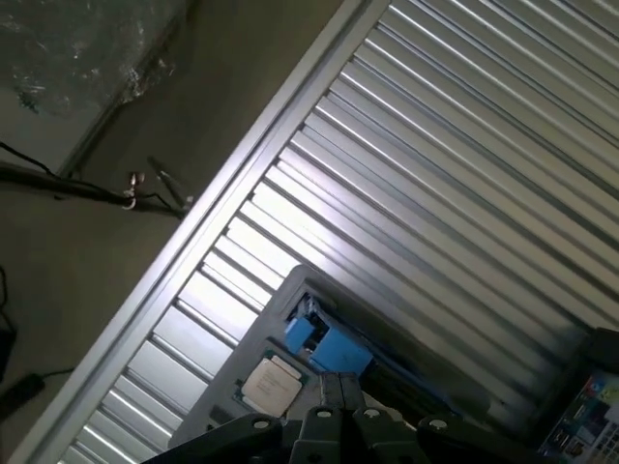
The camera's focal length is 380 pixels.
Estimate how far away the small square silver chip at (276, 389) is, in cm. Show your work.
Actual size ≈ 4.3 cm
Opposite edges: (252, 372), (292, 401)
Size in the image = √((292 − 252)² + (401 − 372)²) = 49 px
Depth = focal length × actual size ÷ size in the image = 380 × 4.3 ÷ 49 = 33.3 cm
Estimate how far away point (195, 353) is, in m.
0.35
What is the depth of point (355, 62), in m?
0.36
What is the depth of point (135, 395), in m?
0.34
